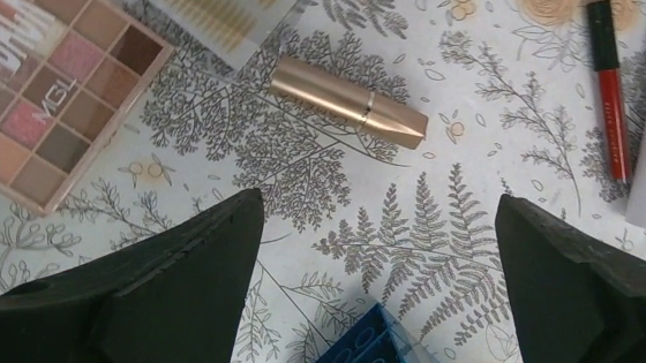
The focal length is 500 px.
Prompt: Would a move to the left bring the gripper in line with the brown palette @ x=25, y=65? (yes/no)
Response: yes

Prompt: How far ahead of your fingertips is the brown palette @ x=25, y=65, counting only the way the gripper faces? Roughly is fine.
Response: The brown palette @ x=25, y=65: 9 centimetres.

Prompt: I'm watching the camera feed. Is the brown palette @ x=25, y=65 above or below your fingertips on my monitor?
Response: The brown palette @ x=25, y=65 appears above the fingertips in the image.

